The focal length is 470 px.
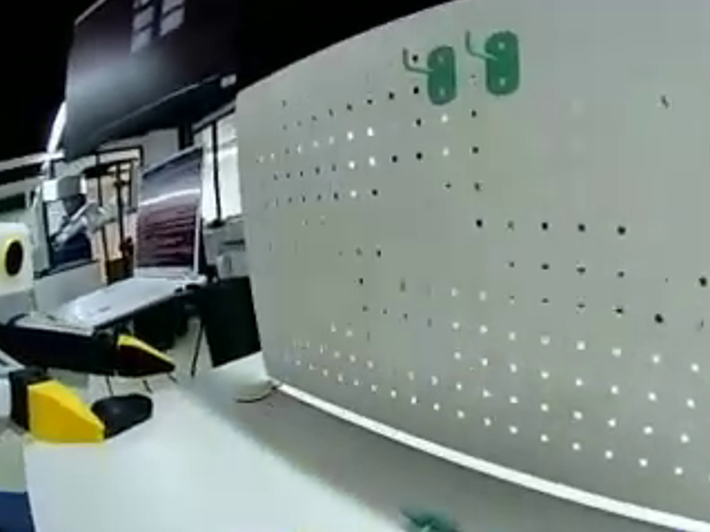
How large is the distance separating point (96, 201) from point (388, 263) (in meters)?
5.035

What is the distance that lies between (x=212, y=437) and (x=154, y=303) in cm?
34.1

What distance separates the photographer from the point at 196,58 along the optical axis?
696mm

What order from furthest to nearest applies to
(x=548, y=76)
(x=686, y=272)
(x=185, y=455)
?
(x=185, y=455) → (x=548, y=76) → (x=686, y=272)

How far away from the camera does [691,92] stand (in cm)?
19.6

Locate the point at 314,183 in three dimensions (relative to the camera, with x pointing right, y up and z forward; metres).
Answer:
(-0.041, 0.079, 0.452)

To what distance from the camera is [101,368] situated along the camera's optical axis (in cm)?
30.1

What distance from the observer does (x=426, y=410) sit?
0.393 meters

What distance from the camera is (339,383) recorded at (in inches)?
19.13

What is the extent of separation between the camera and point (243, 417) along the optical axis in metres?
0.522

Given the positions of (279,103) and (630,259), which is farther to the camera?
(279,103)

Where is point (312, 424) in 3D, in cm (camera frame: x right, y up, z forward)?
(-5.0, -16.6, 48.6)

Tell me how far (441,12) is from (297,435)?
410mm

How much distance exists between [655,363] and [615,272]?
0.062 m

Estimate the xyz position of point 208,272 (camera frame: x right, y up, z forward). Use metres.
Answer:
(-0.281, -0.006, 0.867)

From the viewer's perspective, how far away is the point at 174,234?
2.878 feet

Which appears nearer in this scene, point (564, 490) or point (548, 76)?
point (548, 76)

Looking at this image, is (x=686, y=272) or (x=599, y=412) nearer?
(x=686, y=272)

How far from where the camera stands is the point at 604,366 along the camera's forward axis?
26.3cm

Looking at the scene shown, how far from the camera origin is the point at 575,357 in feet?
0.912

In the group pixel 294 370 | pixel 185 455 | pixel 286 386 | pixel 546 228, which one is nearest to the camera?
pixel 546 228

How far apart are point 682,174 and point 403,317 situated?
0.247 meters

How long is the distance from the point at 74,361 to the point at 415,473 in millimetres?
290
